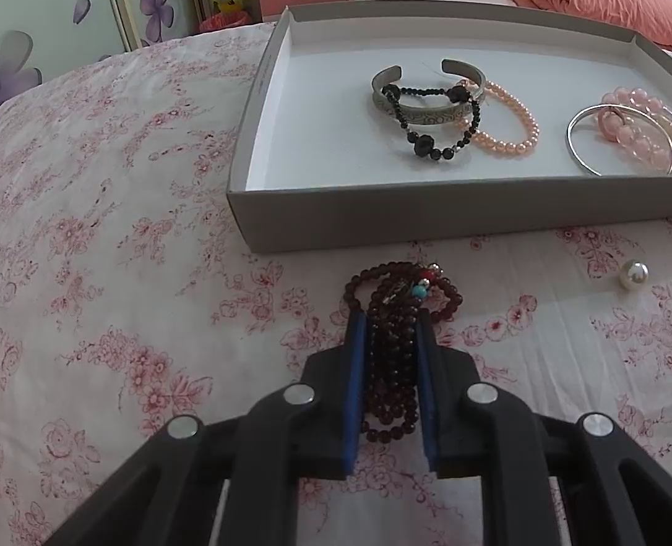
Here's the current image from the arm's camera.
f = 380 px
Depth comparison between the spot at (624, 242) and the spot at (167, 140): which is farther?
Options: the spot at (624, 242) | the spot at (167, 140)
the spot at (167, 140)
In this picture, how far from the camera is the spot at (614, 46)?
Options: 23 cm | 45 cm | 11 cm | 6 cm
23 cm
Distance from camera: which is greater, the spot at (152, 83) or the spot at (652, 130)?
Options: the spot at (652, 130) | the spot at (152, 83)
the spot at (152, 83)
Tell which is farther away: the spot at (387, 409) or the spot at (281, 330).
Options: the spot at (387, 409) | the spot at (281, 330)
the spot at (281, 330)
